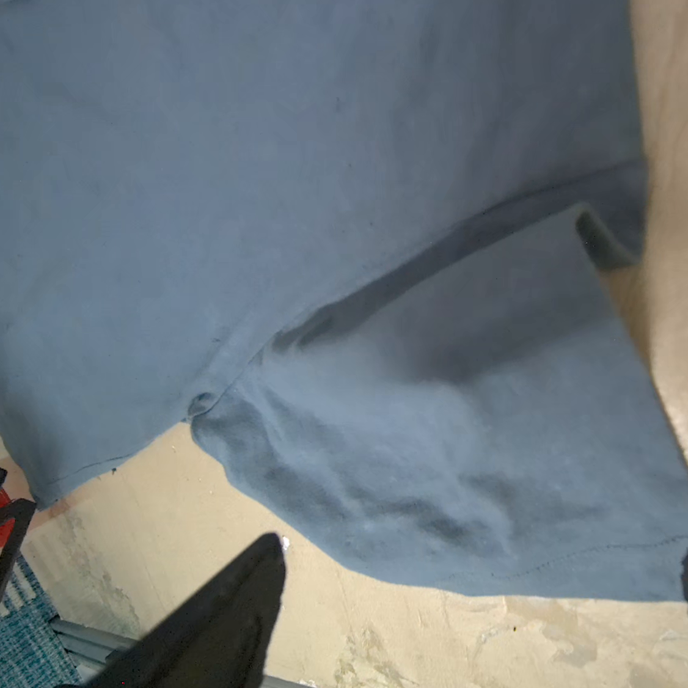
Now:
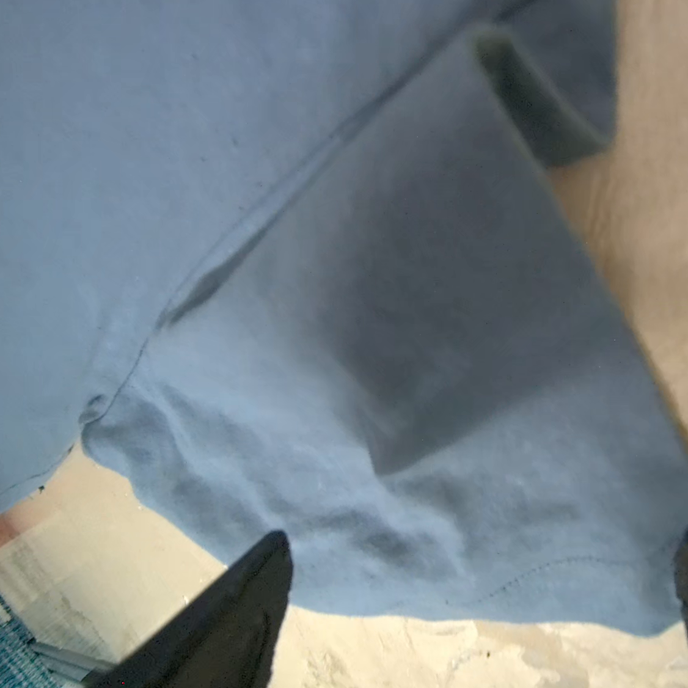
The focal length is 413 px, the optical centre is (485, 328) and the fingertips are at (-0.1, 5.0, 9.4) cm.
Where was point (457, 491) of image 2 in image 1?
[510, 489]
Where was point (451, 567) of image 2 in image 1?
[499, 547]
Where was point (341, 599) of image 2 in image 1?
[405, 570]
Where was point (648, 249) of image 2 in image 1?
[660, 327]
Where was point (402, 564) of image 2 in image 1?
[459, 544]
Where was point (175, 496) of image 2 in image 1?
[267, 480]
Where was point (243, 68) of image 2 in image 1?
[386, 179]
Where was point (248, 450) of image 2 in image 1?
[335, 446]
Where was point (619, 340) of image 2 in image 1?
[643, 388]
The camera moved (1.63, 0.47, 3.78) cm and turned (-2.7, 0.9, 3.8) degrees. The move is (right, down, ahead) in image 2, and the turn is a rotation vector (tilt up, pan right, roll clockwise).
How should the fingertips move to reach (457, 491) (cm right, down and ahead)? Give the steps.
Match in image 1: (510, 489)
Lens distortion: small
Without the rotation = (510, 489) rotated by (2.7, -0.9, -3.8) degrees = (513, 465)
Shift in x = 513 - 457 = 56 px
Pixels from centre = 513 - 485 = 28 px
Depth = (focal length × move right - pixels from centre × move ahead) / shift = (413 × 1.63 - 28 × 3.78) / 56 = (673.19 - 105.84) / 56 = 567.35 / 56 = 10.1 cm
Right of the camera ≈ -0.7 cm
Down from the camera ≈ 3.7 cm
Offset = (right, down, depth) - fingertips = (-0.7, 3.7, 10.1) - (-0.1, 5.0, 9.4) = (-0.6, -1.3, 0.7) cm
Between the fingers? maybe
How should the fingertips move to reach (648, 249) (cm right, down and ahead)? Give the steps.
Match in image 1: (660, 327)
Lens distortion: small
Without the rotation = (660, 327) rotated by (2.7, -0.9, -3.8) degrees = (652, 296)
Shift in y = 296 - 249 = 47 px
Pixels from centre = 296 - 328 = -32 px
Depth = (focal length × move down - pixels from centre × move ahead) / shift = (413 × 0.47 - (-32) × 3.78) / 47 = (194.11 - (-120.96)) / 47 = 315.07 / 47 = 6.7 cm
Right of the camera = (x - centre x) × depth / focal length = (648 - 485) × 6.7 / 413 = 2.6 cm
Down from the camera = (y - centre y) × depth / focal length = (249 - 328) × 6.7 / 413 = -1.3 cm
Offset = (right, down, depth) - fingertips = (2.6, -1.3, 6.7) - (-0.1, 5.0, 9.4) = (2.7, -6.3, -2.7) cm
Between the fingers? no
